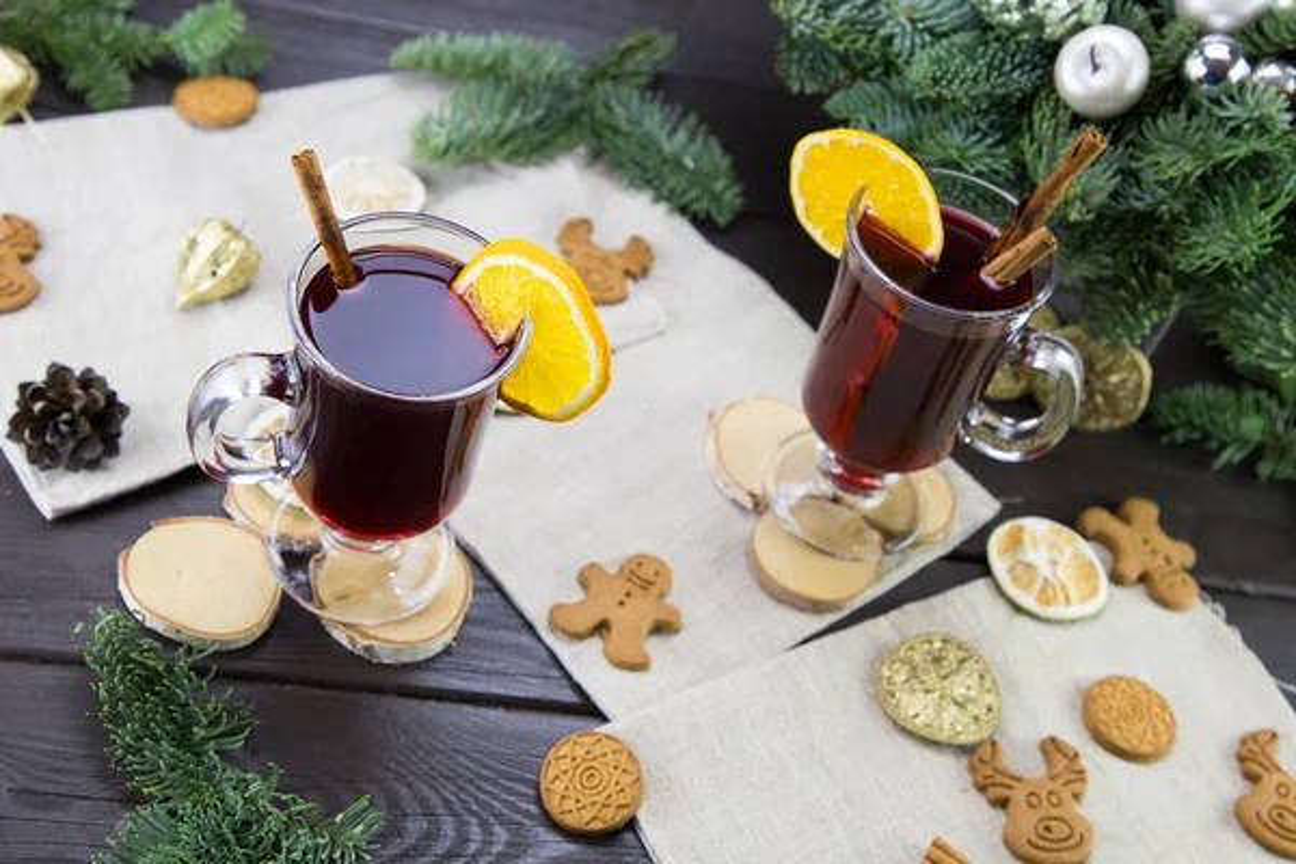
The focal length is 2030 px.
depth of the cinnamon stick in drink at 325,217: 67.5cm
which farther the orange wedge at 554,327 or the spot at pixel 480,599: The spot at pixel 480,599
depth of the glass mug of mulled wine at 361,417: 69.2cm
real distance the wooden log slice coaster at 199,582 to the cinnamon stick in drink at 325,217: 17.0cm
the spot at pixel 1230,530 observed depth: 89.4cm
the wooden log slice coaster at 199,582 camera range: 76.8cm
